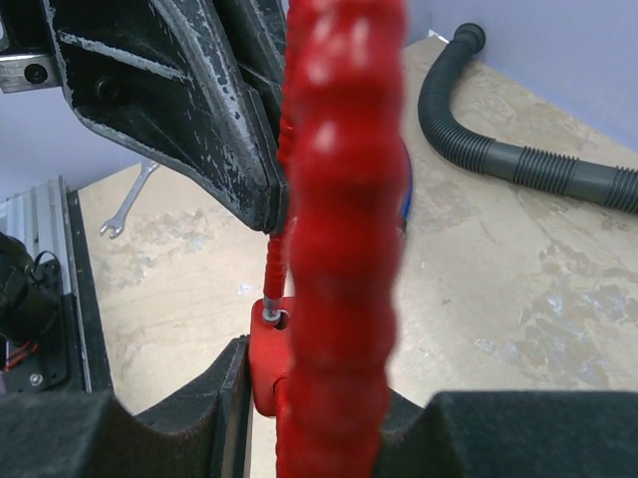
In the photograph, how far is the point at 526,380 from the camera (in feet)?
1.371

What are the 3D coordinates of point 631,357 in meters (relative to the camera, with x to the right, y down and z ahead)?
(0.292, 0.111, 0.419)

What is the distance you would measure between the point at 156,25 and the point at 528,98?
2.294ft

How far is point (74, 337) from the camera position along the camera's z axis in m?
0.507

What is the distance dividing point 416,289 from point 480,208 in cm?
14.6

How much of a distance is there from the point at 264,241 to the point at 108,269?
0.733 feet

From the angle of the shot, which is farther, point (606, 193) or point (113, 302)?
point (113, 302)

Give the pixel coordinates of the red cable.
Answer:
(269, 315)

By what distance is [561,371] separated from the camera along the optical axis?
1.373 feet

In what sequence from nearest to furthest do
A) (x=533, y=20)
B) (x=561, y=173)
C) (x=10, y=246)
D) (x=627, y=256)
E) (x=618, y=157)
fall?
(x=10, y=246) → (x=627, y=256) → (x=561, y=173) → (x=618, y=157) → (x=533, y=20)

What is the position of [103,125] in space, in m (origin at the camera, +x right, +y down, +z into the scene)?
(-0.060, -0.032, 0.117)

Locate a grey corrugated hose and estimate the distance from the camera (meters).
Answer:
(539, 164), 0.533 meters

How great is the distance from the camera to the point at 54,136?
2.182ft

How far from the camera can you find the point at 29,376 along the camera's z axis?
0.472 meters

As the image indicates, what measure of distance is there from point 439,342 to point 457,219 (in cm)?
16.9

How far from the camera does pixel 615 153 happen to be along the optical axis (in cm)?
58.3

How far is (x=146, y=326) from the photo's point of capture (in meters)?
0.514

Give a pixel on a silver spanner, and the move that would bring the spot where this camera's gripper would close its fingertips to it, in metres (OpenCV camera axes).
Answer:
(125, 204), offset (-0.291, -0.091, 0.510)

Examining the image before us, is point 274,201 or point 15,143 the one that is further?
point 15,143

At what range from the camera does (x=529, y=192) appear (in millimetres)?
560
